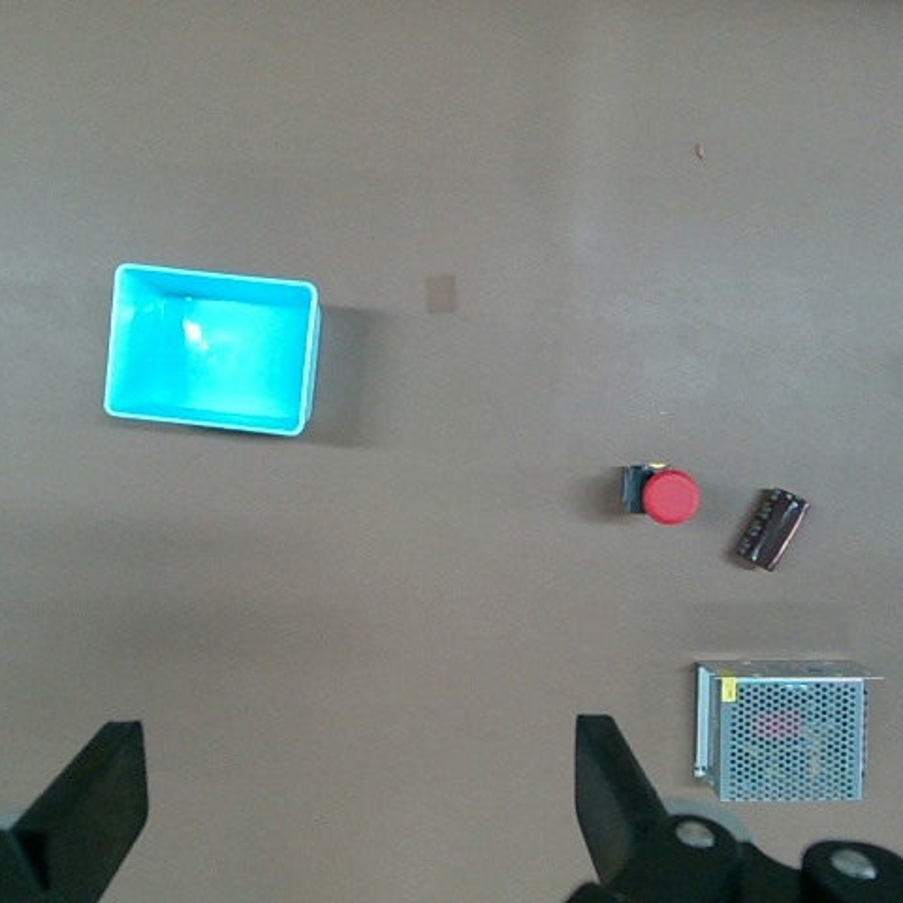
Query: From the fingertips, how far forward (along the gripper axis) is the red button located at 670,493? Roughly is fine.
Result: 34 centimeters
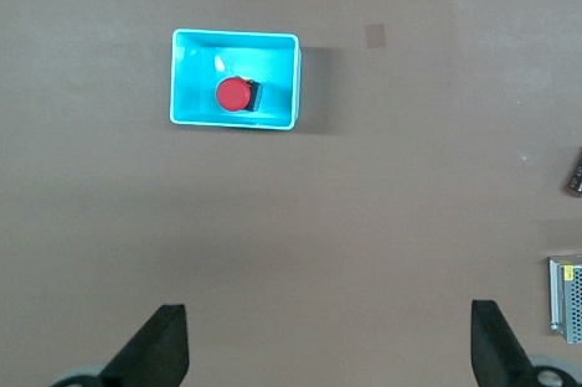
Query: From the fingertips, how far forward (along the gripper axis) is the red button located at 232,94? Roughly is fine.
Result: 38 centimeters
